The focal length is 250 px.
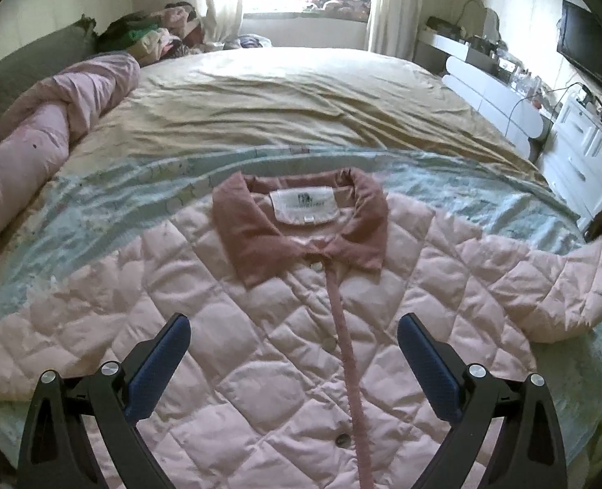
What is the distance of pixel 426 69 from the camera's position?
198.9 cm

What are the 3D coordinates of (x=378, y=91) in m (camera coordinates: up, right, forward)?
(0.513, 0.262, 0.709)

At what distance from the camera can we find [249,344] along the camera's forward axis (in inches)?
9.31

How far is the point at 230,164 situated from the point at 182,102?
46.0cm

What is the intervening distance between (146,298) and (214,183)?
0.224 metres

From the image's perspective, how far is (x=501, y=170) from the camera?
47.9 centimetres

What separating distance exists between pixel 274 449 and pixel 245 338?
0.383ft

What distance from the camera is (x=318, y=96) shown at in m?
0.629

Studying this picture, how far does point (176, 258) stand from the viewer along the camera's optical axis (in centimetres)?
28.3

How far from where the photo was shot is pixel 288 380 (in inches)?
8.51

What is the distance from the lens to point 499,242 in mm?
313

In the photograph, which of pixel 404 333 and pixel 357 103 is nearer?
pixel 404 333

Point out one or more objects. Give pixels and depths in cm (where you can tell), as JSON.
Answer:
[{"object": "pale pink quilted jacket", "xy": [276, 355], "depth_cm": 23.2}, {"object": "bed", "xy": [292, 100], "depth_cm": 61.3}, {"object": "rolled pink quilt", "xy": [45, 120]}, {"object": "light blue patterned cover", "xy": [99, 216], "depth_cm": 36.7}, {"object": "darker pink collar", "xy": [301, 228], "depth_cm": 33.4}]

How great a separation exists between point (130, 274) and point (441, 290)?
389 millimetres

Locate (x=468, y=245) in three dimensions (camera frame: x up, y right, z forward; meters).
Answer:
(0.000, 0.241, 0.307)

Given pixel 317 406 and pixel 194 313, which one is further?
pixel 194 313

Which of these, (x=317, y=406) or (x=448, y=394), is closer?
(x=448, y=394)

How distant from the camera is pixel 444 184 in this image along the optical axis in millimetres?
430
